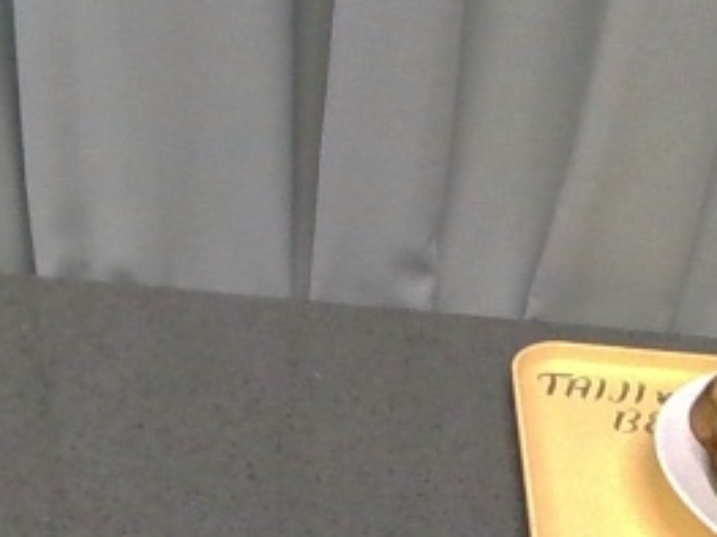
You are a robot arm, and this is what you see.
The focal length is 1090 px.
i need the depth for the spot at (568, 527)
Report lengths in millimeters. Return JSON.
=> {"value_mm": 537}
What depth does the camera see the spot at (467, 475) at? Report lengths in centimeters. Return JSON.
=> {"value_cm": 58}
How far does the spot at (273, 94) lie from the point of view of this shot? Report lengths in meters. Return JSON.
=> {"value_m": 0.67}
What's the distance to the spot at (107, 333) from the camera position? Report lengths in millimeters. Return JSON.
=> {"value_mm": 689}
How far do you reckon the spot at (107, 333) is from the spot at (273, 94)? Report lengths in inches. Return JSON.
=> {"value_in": 7}
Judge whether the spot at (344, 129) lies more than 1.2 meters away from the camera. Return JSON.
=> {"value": false}
